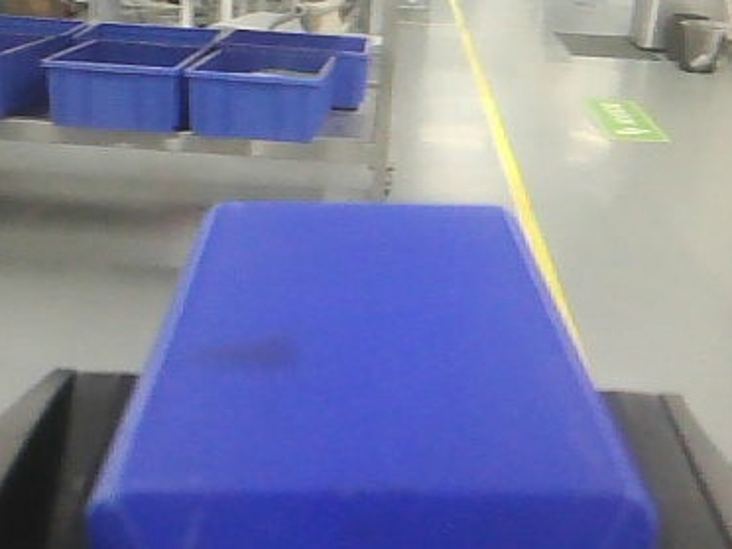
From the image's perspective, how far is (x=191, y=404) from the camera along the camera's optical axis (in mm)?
84

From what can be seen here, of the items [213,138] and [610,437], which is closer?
[610,437]

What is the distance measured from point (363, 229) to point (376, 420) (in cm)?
4.1

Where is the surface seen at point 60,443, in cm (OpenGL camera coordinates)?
(-3.1, -1.7, -9.8)

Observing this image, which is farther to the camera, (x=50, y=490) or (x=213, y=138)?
(x=213, y=138)

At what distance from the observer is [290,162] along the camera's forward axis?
350.3 centimetres

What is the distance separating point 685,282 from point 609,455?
2.788 meters

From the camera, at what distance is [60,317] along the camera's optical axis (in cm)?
229.5

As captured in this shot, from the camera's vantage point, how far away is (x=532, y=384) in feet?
0.291

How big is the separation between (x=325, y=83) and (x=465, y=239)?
7.870ft

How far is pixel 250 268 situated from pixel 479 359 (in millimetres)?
29

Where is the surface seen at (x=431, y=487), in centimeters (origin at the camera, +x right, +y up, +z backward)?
(0.5, -1.6, -7.5)

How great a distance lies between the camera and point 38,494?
0.091 m

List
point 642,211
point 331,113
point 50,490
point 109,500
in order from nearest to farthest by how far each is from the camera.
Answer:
point 109,500 < point 50,490 < point 331,113 < point 642,211

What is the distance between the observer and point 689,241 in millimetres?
3007

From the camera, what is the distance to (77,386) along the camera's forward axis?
0.354 feet

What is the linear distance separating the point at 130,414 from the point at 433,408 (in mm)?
26

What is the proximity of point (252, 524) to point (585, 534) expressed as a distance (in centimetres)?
2.4

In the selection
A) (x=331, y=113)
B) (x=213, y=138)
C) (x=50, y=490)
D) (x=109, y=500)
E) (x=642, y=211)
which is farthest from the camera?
(x=642, y=211)

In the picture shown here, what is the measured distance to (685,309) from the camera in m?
2.567

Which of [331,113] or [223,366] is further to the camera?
[331,113]

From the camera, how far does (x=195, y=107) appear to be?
2396 millimetres

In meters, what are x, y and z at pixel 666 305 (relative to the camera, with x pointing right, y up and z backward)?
(0.774, -0.080, -2.573)
